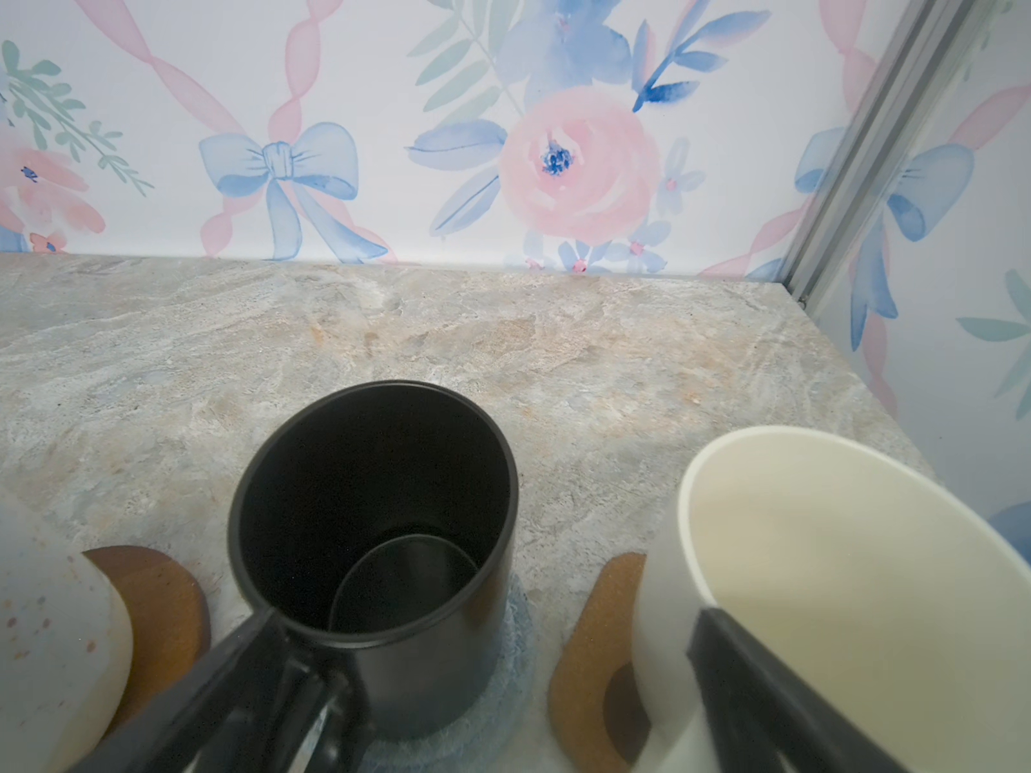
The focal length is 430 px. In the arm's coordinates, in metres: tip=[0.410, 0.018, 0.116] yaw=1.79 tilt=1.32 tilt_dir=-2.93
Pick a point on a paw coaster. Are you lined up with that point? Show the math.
Paw coaster: pixel (600, 643)
Spot straight below the gripper: (477, 749)
Gap right in the picture ≈ 0.053 m
Gap up in the picture ≈ 0.034 m
Picture right, in the arm's axes = (cos(yaw), sin(yaw)) = (cos(1.79), sin(1.79)) = (-0.217, 0.976)
Picture up, in the arm's axes = (-sin(yaw), cos(yaw)) = (-0.976, -0.217)
Move = gap right × picture right + gap up × picture up = 0.053 × (-0.217, 0.976) + 0.034 × (-0.976, -0.217) = (-0.045, 0.044) m
Target = tip + move = (0.410, 0.018) + (-0.045, 0.044) = (0.365, 0.062) m
Distance to move = √((-0.045)² + 0.044²) = 0.063 m
Lined up (within 0.02 m)? 0.063 ≥ 0.02, so no
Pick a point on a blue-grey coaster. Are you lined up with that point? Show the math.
Blue-grey coaster: pixel (513, 656)
Spot straight below the gripper: (477, 749)
Gap right in the picture ≈ 0.015 m
Gap up in the picture ≈ 0.030 m
Picture right, in the arm's axes = (cos(yaw), sin(yaw)) = (cos(1.79), sin(1.79)) = (-0.217, 0.976)
Picture up, in the arm's axes = (-sin(yaw), cos(yaw)) = (-0.976, -0.217)
Move = gap right × picture right + gap up × picture up = 0.015 × (-0.217, 0.976) + 0.030 × (-0.976, -0.217) = (-0.033, 0.008) m
Target = tip + move = (0.410, 0.018) + (-0.033, 0.008) = (0.377, 0.026) m
Distance to move = √((-0.033)² + 0.008²) = 0.034 m
Lined up (within 0.02 m)? 0.034 ≥ 0.02, so no
